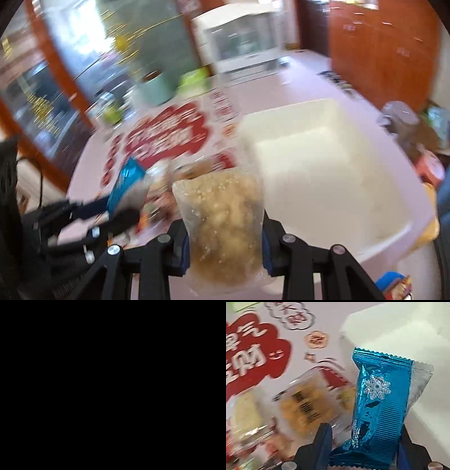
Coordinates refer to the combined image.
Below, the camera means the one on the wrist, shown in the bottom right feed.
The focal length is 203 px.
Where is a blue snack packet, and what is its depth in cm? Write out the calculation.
Location: (376, 415)
Edges: (369, 469), (394, 355)
Span in pixels = √((394 − 369)² + (469 − 355)²) = 117 px
Physical span ≈ 6.1 cm
Depth = focal length × physical span / span in pixels = 203 × 6.1 / 117 = 10.6 cm
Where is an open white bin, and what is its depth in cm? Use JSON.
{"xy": [426, 353], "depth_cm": 41.1}
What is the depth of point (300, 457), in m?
0.086
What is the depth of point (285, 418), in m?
0.280
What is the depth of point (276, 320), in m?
0.467
